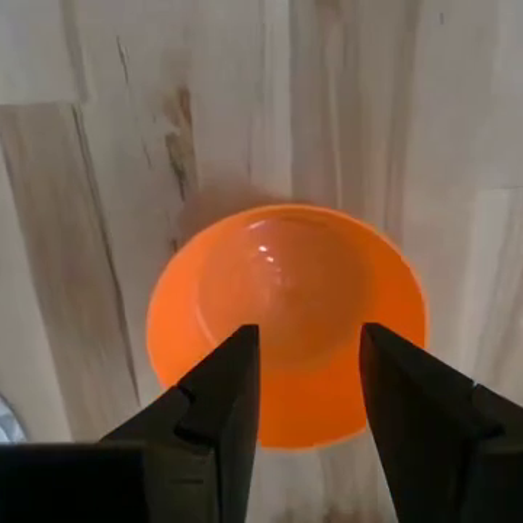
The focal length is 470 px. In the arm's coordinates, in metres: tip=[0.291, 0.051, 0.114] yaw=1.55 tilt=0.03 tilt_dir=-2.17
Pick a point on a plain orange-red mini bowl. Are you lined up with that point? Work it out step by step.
Plain orange-red mini bowl: at (288, 268)
Going straight down, the gripper lands at: (300, 219)
Error right in the image ~ -0.004 m
Error up in the image ~ -0.026 m
Image right, in the arm's axes = (cos(yaw), sin(yaw)) = (cos(1.55), sin(1.55)) = (0.021, 1.000)
Image up, in the arm's axes = (-sin(yaw), cos(yaw)) = (-1.000, 0.021)
Move = error right * image right + error up * image up = -0.004 * (0.021, 1.000) + (-0.026) * (-1.000, 0.021) = (0.026, -0.005) m
Goal = tip + move = (0.291, 0.051) + (0.026, -0.005) = (0.317, 0.046) m
Distance to move = sqrt(0.026**2 + (-0.005)**2) = 0.026 m
Lined up (within 0.02 m)? 0.026 >= 0.02, so no
